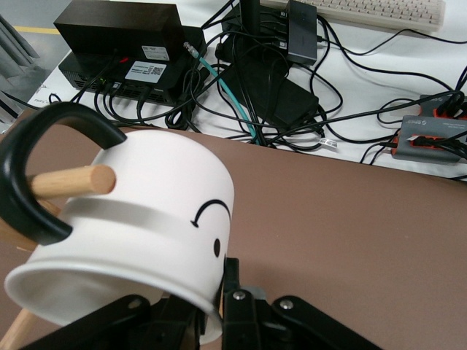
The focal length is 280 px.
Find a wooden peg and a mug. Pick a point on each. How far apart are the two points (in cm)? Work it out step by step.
Wooden peg: at (68, 181), depth ≈ 9.2 cm
Mug: at (147, 219), depth ≈ 11.2 cm
Difference in the image plane ≈ 2.5 cm
Depth difference = 11.2 − 9.2 = 2.0 cm
Straight-line distance = √(difference in the image plane² + depth difference²) = √(2.5² + 2.0²) = 3.2 cm
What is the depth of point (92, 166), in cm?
9.3
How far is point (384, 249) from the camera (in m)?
0.39
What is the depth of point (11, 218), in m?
0.09
